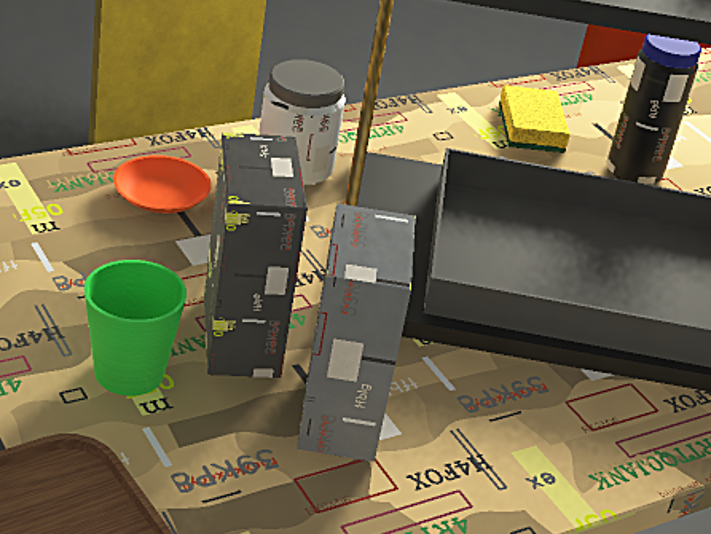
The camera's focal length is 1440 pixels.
[request] Report the point-to-point distance between the bowl located at x=161, y=184 and the jar located at x=652, y=109. (Unit: m)
[reply] Roughly 0.49 m
[request] Would you say the spot at pixel x=298, y=227 sits under 0.51 m away from the camera?
[reply] No
[request] Between the box located at x=357, y=332 and the bowl located at x=161, y=184, which is at greater depth?
[reply] The bowl
[request] camera to the jar located at x=652, y=109 distance pls
(Unit: m)
[reply] Roughly 1.44 m
